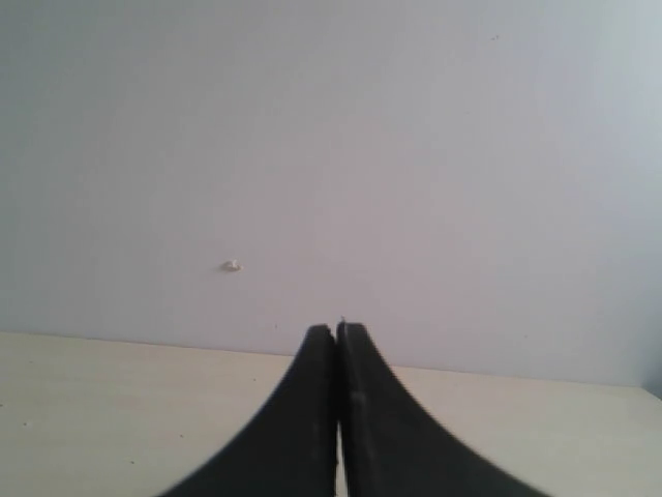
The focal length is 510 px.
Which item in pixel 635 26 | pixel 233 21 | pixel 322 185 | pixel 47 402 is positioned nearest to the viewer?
pixel 47 402

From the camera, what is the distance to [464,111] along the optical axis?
2.392 ft

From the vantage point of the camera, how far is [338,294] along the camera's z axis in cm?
75.2

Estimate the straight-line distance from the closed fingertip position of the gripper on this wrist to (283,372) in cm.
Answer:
57.4

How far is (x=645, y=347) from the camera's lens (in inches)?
38.46

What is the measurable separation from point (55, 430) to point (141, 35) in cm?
41.3

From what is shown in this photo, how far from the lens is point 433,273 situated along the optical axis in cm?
79.7

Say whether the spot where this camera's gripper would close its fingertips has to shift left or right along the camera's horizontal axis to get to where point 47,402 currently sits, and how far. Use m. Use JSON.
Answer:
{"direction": "left", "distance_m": 0.282}

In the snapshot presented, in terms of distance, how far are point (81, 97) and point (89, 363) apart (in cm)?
30.6

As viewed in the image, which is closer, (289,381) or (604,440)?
(289,381)

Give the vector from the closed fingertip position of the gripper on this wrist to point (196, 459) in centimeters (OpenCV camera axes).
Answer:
(-12.8, 19.0, 36.8)

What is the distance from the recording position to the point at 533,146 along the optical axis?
2.556ft

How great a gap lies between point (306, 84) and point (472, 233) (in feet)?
1.142

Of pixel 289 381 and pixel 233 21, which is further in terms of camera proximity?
pixel 233 21

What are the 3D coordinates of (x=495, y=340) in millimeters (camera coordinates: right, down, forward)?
(284, 195, 872)

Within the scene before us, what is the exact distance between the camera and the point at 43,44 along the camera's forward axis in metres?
0.544

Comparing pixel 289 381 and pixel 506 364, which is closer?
pixel 289 381

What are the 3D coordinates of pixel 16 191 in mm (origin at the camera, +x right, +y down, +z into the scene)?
(-353, -39, 580)

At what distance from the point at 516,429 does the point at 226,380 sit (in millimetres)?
409

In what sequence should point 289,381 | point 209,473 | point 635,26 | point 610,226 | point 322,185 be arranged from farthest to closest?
point 610,226 → point 635,26 → point 322,185 → point 289,381 → point 209,473

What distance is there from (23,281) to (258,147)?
1.053 feet

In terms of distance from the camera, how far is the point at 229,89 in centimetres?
61.9

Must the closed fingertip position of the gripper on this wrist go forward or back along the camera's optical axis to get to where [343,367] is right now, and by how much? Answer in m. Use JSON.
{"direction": "back", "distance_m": 0.025}

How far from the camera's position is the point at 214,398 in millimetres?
606

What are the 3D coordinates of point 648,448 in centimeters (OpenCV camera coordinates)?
(47.4, 33.2, 76.3)

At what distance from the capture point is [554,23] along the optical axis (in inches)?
28.90

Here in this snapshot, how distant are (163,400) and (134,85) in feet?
1.171
